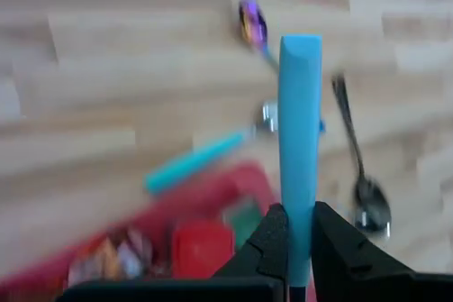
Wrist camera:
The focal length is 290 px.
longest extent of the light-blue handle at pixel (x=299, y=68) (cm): 7.9
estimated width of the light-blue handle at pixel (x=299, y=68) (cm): 1.2
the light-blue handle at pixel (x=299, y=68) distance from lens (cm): 8.4
